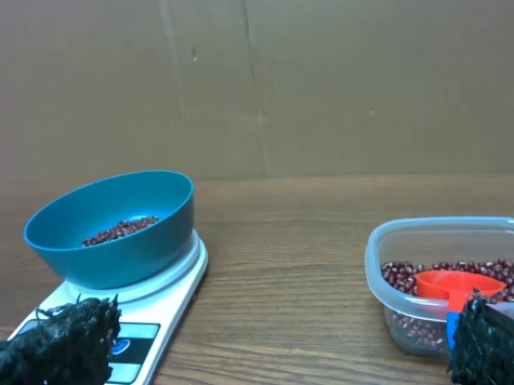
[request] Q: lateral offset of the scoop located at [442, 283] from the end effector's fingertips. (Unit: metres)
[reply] 0.121 metres to the right.
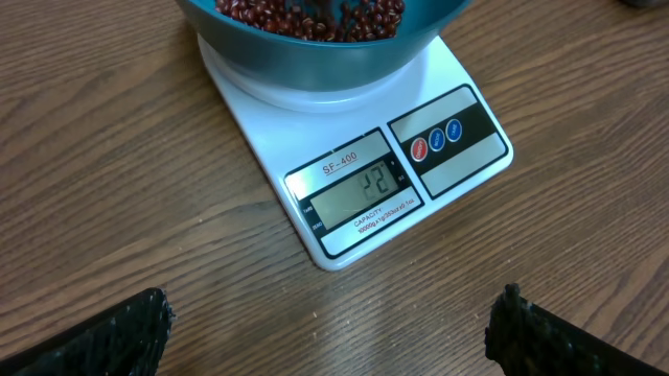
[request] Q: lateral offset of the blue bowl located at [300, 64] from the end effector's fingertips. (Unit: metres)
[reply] 0.014 metres to the left.
